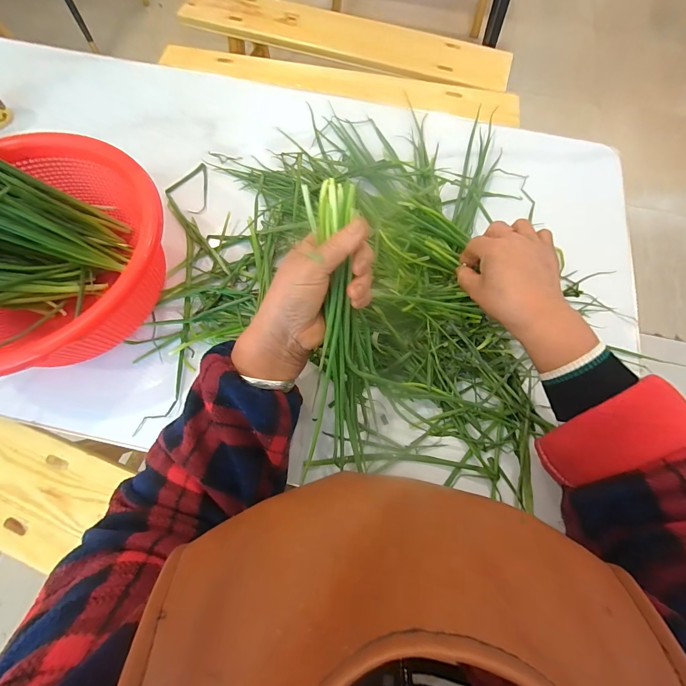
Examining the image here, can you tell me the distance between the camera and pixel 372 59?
1104mm

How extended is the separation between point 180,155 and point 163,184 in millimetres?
63

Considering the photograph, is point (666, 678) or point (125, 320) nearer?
point (666, 678)

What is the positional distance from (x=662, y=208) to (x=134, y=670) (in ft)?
7.396

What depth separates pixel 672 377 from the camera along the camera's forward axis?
1.270 meters

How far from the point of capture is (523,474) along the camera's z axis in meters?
0.363

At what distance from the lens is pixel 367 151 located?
1.678 ft

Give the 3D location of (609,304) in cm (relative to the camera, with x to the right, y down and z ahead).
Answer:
(35.2, -5.1, 43.6)

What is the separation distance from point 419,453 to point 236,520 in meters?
0.205

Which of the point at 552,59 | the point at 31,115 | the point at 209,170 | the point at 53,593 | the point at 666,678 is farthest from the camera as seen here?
the point at 552,59

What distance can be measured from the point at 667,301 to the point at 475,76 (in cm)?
114.9

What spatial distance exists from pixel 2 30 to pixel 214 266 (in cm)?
220.0

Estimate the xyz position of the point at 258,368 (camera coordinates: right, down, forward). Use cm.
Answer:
(-7.5, 2.3, 29.0)

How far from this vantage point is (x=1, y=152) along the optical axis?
0.366 metres

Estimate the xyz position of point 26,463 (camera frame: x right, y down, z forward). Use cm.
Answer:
(-58.9, 22.5, 61.4)

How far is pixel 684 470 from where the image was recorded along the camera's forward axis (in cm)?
25.1

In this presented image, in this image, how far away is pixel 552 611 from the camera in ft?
0.575

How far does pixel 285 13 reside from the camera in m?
1.118

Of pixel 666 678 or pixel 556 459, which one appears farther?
pixel 556 459

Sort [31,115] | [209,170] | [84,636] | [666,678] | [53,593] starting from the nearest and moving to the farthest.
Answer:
[666,678], [84,636], [53,593], [209,170], [31,115]

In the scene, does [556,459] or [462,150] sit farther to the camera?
[462,150]

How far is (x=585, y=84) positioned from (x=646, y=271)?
118.3 cm

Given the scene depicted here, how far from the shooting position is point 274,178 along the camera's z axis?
491 mm
